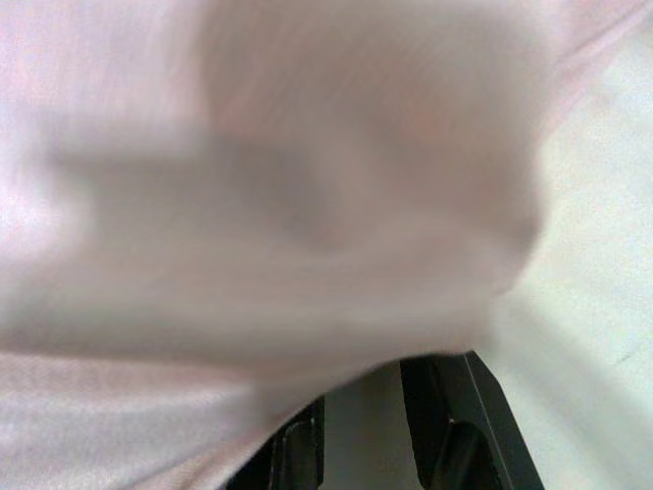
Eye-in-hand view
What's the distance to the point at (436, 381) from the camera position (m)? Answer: Estimated at 0.071m.
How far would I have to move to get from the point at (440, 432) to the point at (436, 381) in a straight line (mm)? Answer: The distance is about 8mm.
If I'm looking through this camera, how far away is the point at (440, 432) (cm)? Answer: 6.8cm from the camera.
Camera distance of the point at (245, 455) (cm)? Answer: That's 6.1cm.
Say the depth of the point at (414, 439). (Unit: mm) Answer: About 76mm from the camera.
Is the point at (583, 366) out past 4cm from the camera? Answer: yes
